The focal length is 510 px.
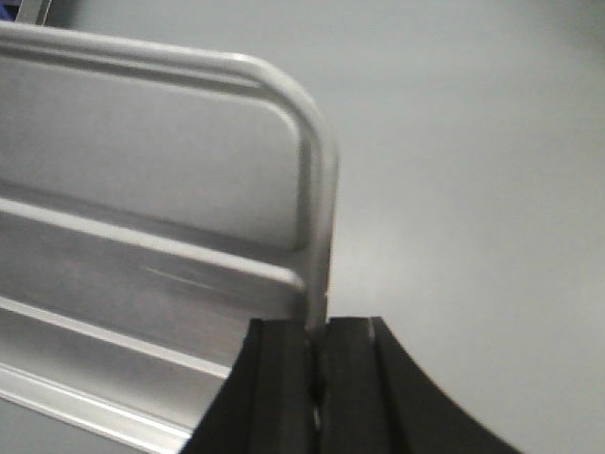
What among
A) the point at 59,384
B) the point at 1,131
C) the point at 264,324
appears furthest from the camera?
the point at 59,384

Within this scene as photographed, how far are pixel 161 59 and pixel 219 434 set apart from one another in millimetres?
84

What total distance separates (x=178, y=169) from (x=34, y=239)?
0.190 feet

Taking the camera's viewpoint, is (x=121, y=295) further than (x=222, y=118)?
Yes

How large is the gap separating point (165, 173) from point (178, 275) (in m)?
0.030

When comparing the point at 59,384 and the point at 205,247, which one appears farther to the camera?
the point at 59,384

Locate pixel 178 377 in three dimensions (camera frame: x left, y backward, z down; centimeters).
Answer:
(4.0, -16.7, 4.8)

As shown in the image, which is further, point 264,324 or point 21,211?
point 21,211

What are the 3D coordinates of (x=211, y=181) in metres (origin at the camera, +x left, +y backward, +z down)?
(0.023, -0.132, -0.012)

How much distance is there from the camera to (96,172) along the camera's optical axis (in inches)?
5.61

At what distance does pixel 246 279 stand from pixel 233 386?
0.046m

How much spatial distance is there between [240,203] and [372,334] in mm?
48

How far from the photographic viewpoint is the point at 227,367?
0.529 feet

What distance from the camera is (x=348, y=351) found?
10.5 centimetres

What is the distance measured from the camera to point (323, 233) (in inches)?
5.06

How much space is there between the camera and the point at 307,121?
0.395ft

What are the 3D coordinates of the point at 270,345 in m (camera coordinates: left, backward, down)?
(0.006, -0.106, 0.024)

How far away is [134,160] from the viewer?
13.7 centimetres

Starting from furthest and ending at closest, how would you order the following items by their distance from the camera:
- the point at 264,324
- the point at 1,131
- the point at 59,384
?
the point at 59,384 → the point at 1,131 → the point at 264,324

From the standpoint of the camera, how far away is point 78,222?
0.491 feet

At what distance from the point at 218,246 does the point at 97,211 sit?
3.8cm

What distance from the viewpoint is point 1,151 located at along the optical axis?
0.152 meters

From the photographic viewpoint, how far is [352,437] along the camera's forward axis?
0.275ft
